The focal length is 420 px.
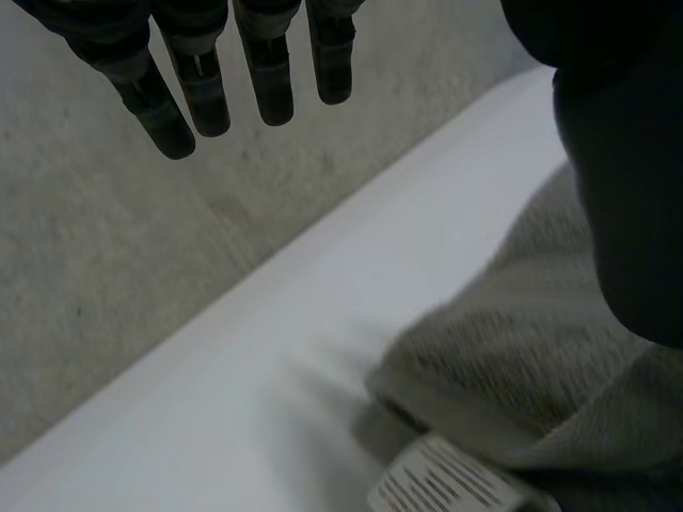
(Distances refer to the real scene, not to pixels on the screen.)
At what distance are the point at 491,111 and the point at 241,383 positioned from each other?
0.610 meters

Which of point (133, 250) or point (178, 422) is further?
point (133, 250)

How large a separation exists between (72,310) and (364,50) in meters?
0.607

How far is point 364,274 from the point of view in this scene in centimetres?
39.9

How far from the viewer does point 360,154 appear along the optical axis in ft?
2.390

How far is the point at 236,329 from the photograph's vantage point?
455 mm

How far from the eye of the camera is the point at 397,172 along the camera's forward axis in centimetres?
68.8

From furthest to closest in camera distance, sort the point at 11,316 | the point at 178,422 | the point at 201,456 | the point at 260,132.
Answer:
the point at 260,132, the point at 11,316, the point at 178,422, the point at 201,456

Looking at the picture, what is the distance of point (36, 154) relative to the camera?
51.0 centimetres

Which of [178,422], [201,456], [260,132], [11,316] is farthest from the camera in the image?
[260,132]

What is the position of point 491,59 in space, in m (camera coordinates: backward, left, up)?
(-0.866, -0.310, 0.418)

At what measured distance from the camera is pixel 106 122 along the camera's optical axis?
1.785 feet

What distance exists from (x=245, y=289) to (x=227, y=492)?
0.358 meters

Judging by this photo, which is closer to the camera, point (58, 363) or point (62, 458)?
point (62, 458)

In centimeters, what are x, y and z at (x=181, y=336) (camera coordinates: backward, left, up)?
(-55.5, 21.3, -10.2)

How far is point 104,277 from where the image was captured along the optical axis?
1.808 ft

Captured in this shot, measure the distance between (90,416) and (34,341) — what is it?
126 mm

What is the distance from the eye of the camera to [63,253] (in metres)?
0.528

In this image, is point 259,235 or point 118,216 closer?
point 118,216

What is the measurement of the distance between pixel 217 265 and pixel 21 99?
0.309 m

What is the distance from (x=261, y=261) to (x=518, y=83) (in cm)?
57.7

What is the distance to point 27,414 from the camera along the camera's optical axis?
517 mm

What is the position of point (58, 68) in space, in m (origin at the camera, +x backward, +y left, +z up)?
(-0.517, 0.354, 0.238)
